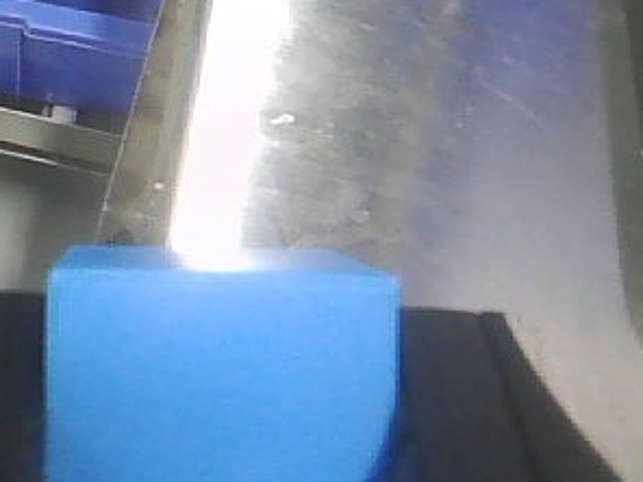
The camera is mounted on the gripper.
Operator: What distance is the bright sky-blue block at x=224, y=426 from the camera at in mm?
Robot: approx. 102 mm
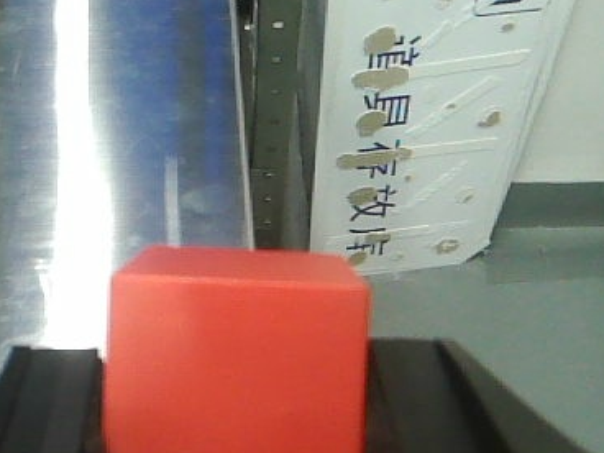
Operator: What distance is the white signboard at x=445, y=76 from the camera at in mm?
Robot: approx. 1041 mm
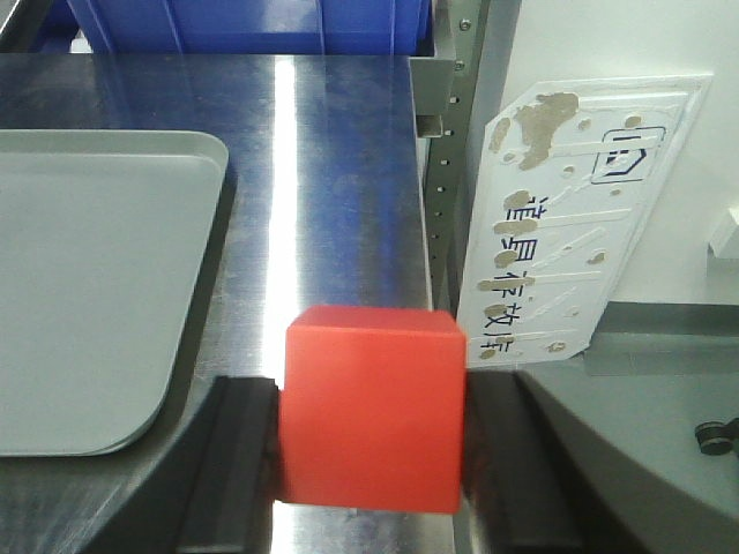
Operator: What distance is the red block at x=372, y=404 from the camera at in mm?
Robot: approx. 104 mm
